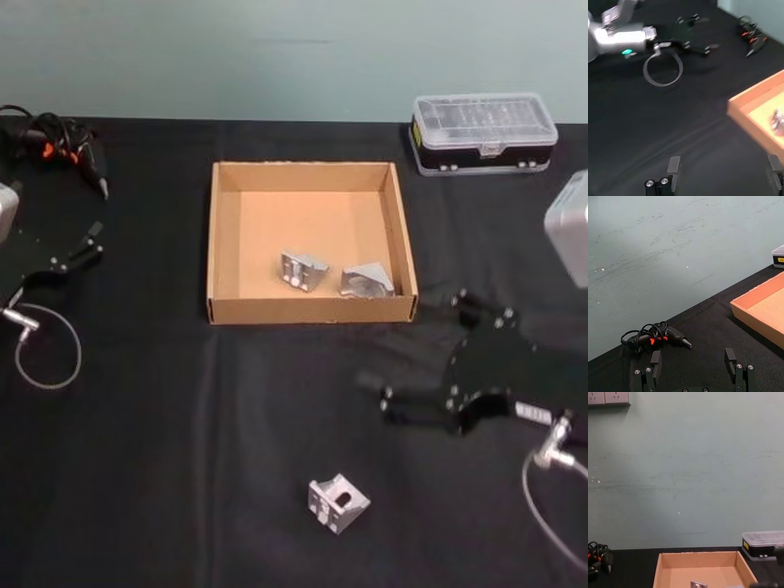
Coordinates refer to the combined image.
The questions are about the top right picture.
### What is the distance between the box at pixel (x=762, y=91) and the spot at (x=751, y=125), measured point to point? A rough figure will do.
116mm.

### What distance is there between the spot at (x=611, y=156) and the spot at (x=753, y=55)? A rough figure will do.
435mm.

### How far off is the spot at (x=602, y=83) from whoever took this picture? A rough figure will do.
502mm.

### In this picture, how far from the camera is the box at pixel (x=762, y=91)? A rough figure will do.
458mm.

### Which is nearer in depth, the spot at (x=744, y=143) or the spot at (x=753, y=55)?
The spot at (x=744, y=143).

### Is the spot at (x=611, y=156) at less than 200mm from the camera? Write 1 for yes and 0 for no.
0

